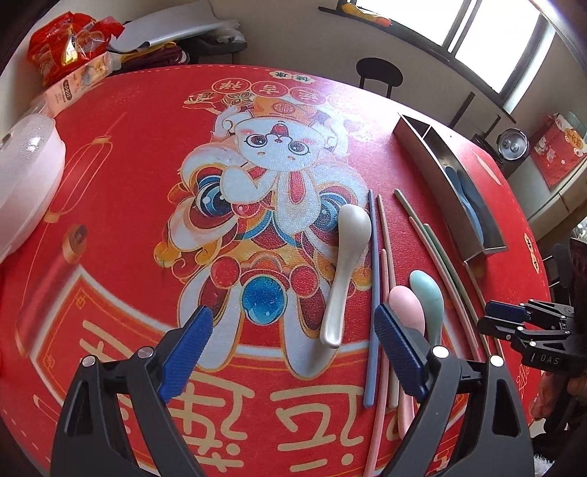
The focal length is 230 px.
[request] quick q: the white spoon at (x=349, y=264) under 30 centimeters from the cam?
[reply] Yep.
[request] Measure pixel (x=413, y=334) to the white spoon at (x=349, y=264), straight line. Use a full sentence.
[reply] A string stretched from pixel (x=413, y=334) to the white spoon at (x=349, y=264) would measure 11.0 centimeters.
[request] How far away does pixel (x=423, y=418) sit from the point where this was shot? Tell me briefly.
[reply] The picture puts pixel (x=423, y=418) at a depth of 4.0 centimeters.
[request] Would you say pixel (x=312, y=125) sits under 20 centimeters away from the camera?
[reply] Nope.
